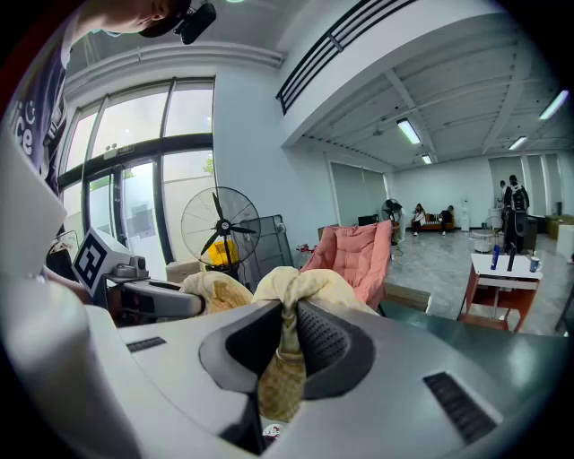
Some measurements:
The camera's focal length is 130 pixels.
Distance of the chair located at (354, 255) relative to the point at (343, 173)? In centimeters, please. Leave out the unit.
310.1

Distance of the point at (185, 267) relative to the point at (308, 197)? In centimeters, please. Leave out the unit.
243.5

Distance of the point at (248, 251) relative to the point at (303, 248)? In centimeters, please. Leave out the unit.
85.6

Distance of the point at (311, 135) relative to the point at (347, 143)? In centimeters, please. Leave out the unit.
114.2

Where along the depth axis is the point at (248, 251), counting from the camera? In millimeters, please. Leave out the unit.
1899

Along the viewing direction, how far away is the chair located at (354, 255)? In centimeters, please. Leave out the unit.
111.3

